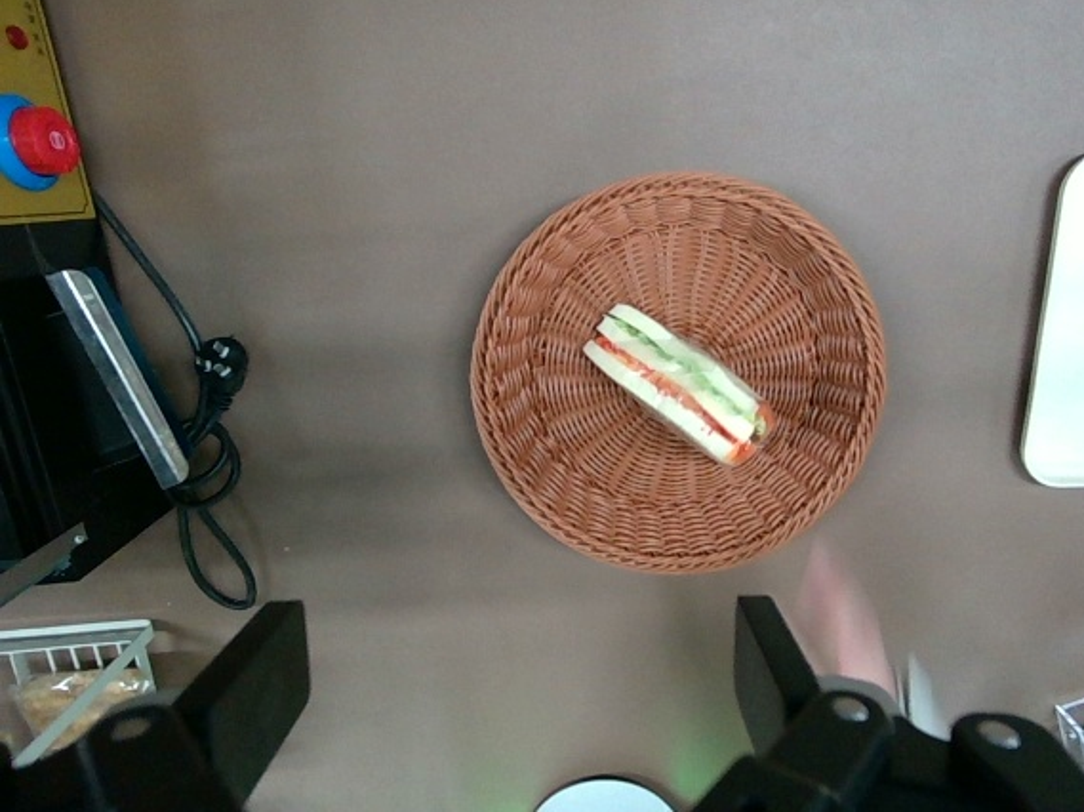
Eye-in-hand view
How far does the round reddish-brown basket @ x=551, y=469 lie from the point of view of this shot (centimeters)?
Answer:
56.7 centimeters
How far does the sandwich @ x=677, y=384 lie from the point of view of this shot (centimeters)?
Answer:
47.8 centimeters
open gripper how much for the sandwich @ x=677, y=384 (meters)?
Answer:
0.052 meters
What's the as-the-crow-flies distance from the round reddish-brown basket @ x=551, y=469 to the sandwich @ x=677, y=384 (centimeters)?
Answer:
14.2 centimeters
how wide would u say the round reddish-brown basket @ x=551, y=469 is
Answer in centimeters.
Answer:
29.3 centimeters
